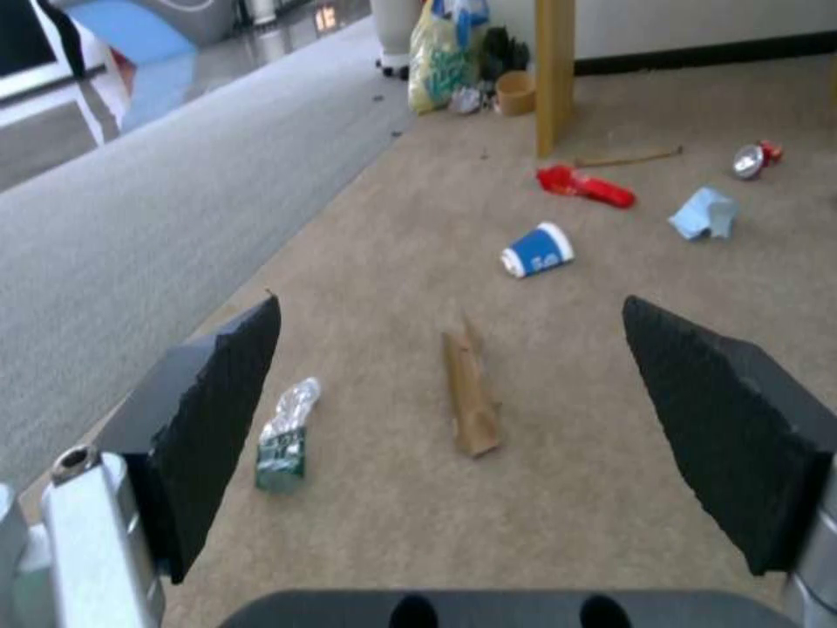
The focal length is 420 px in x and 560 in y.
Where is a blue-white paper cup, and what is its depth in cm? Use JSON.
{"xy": [545, 247], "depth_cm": 81.2}
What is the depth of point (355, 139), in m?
1.630
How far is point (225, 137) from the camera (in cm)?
210.6
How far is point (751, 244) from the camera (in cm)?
73.4
